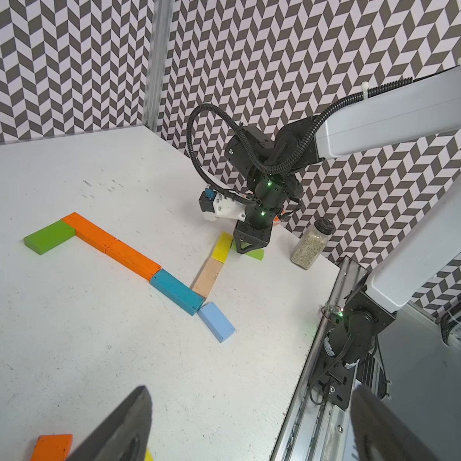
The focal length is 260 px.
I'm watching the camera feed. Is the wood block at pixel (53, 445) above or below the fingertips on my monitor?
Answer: below
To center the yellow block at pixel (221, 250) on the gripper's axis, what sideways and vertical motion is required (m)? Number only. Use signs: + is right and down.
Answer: [-0.036, 0.165]
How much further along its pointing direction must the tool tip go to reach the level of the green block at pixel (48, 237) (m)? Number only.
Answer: 0.302
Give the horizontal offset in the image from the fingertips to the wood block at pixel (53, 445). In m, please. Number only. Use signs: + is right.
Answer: -0.182
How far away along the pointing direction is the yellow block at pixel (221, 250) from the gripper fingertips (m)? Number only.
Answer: 0.412
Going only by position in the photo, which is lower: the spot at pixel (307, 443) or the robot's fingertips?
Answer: the spot at pixel (307, 443)
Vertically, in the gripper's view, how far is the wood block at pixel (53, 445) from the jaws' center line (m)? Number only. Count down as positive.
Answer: 0.189
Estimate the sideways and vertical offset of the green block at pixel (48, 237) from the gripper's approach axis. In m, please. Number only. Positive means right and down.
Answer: [-0.297, 0.085]
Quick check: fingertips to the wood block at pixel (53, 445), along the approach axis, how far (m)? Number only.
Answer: 0.080
